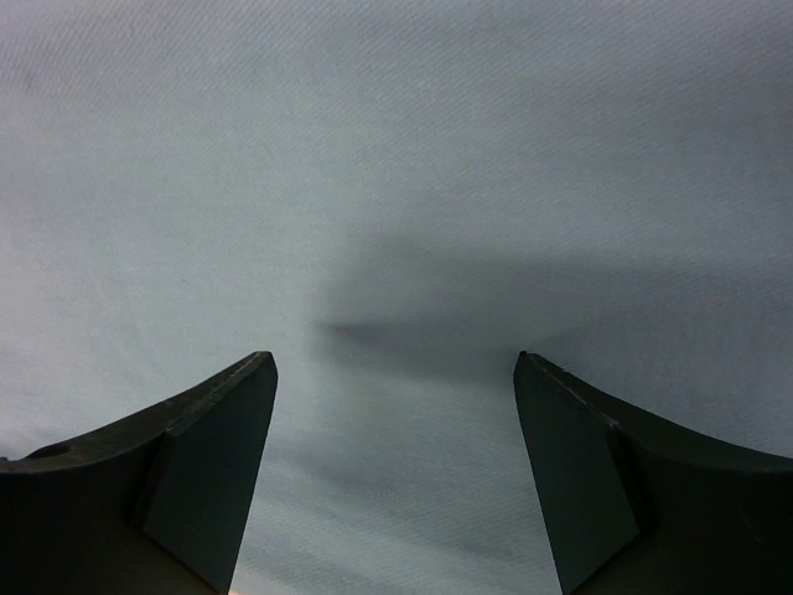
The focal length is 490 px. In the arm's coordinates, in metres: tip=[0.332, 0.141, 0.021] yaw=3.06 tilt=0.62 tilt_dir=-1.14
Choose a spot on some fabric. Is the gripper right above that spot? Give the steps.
Fabric: pixel (389, 195)
Spot straight below the gripper: (405, 347)
Offset right in the image ~ -0.004 m
Offset up in the image ~ 0.050 m
Image right, in the arm's axes = (cos(yaw), sin(yaw)) = (cos(3.06), sin(3.06)) = (-0.997, 0.082)
Image up, in the arm's axes = (-sin(yaw), cos(yaw)) = (-0.082, -0.997)
Move = offset right * image right + offset up * image up = -0.004 * (-0.997, 0.082) + 0.050 * (-0.082, -0.997) = (0.000, -0.050) m
Target = tip + move = (0.332, 0.141) + (0.000, -0.050) = (0.332, 0.091) m
Length of the move = sqrt(0.000**2 + (-0.050)**2) = 0.050 m
Lined up (within 0.02 m)? 0.050 >= 0.02, so no
